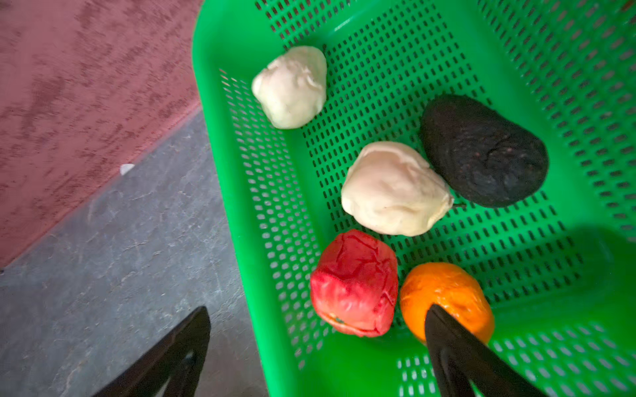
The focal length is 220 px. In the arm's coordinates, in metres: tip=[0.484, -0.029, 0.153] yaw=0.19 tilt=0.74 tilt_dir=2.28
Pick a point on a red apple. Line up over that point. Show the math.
Red apple: at (354, 285)
Spot straight below the gripper: (351, 284)
Error right in the image ≈ 0.002 m
Error up in the image ≈ 0.000 m
Image right, in the arm's axes = (cos(yaw), sin(yaw)) = (cos(0.19), sin(0.19)) = (0.982, 0.189)
Image up, in the arm's axes = (-sin(yaw), cos(yaw)) = (-0.189, 0.982)
Move = error right × image right + error up × image up = 0.002 × (0.982, 0.189) + 0.000 × (-0.189, 0.982) = (0.002, 0.000) m
Goal = tip + move = (0.484, -0.029) + (0.002, 0.000) = (0.486, -0.029) m
Length of the move = √(0.002² + 0.000²) = 0.002 m
Lined up before the move (within 0.02 m)? 0.002 < 0.02, so yes
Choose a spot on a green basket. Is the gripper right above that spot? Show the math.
Green basket: at (213, 103)
Spot straight below the gripper: (351, 284)
Error right in the image ≈ -0.109 m
Error up in the image ≈ 0.137 m
Image right, in the arm's axes = (cos(yaw), sin(yaw)) = (cos(0.19), sin(0.19)) = (0.982, 0.189)
Image up, in the arm's axes = (-sin(yaw), cos(yaw)) = (-0.189, 0.982)
Move = error right × image right + error up × image up = -0.109 × (0.982, 0.189) + 0.137 × (-0.189, 0.982) = (-0.133, 0.114) m
Goal = tip + move = (0.484, -0.029) + (-0.133, 0.114) = (0.351, 0.085) m
Length of the move = √((-0.133)² + 0.114²) = 0.175 m
Lined up (within 0.02 m)? 0.175 ≥ 0.02, so no
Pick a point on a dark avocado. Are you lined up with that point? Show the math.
Dark avocado: at (482, 151)
Spot straight below the gripper: (351, 284)
Error right in the image ≈ 0.086 m
Error up in the image ≈ 0.082 m
Image right, in the arm's axes = (cos(yaw), sin(yaw)) = (cos(0.19), sin(0.19)) = (0.982, 0.189)
Image up, in the arm's axes = (-sin(yaw), cos(yaw)) = (-0.189, 0.982)
Move = error right × image right + error up × image up = 0.086 × (0.982, 0.189) + 0.082 × (-0.189, 0.982) = (0.069, 0.097) m
Goal = tip + move = (0.484, -0.029) + (0.069, 0.097) = (0.553, 0.068) m
Length of the move = √(0.069² + 0.097²) = 0.119 m
Lined up (within 0.02 m)? 0.119 ≥ 0.02, so no
